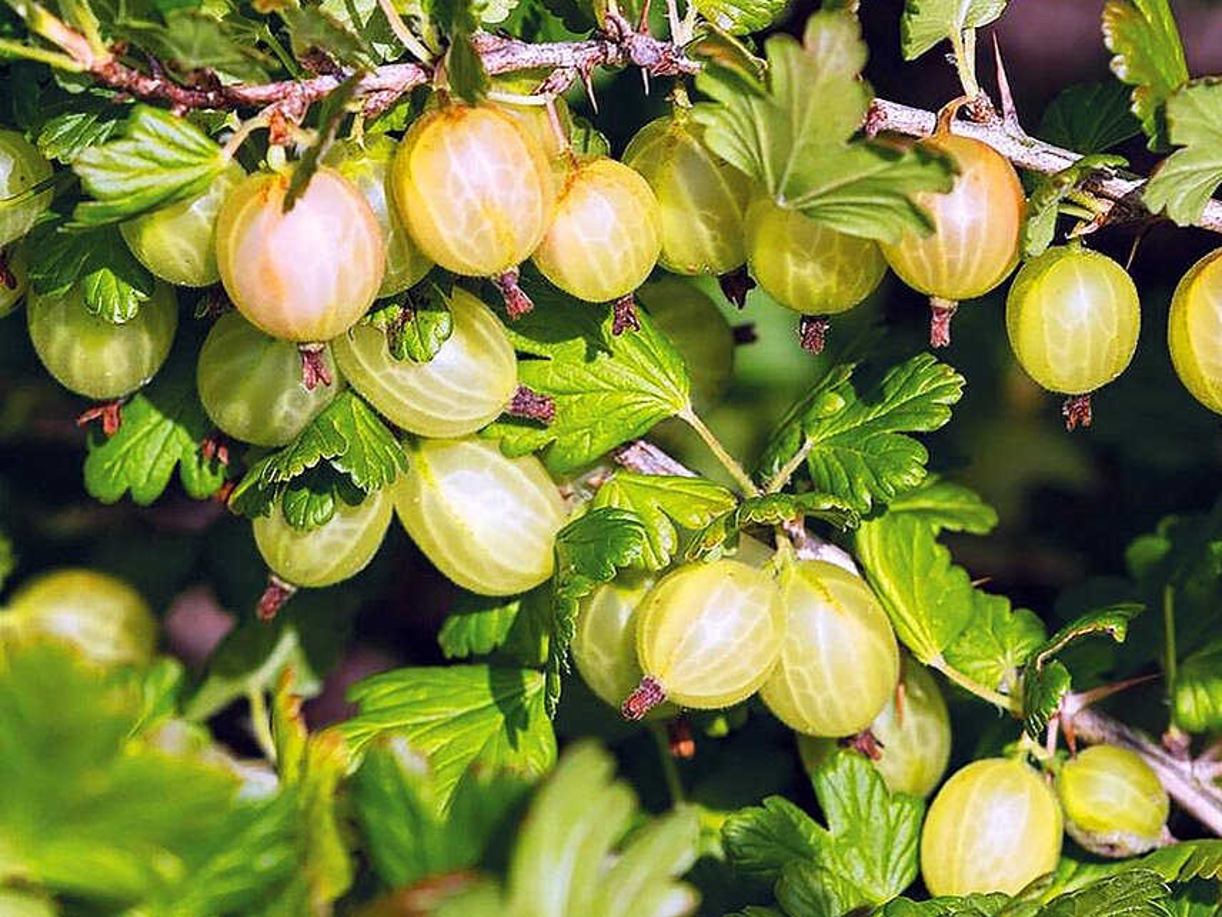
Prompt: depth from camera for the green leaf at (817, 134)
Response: I'd say 0.275 meters.

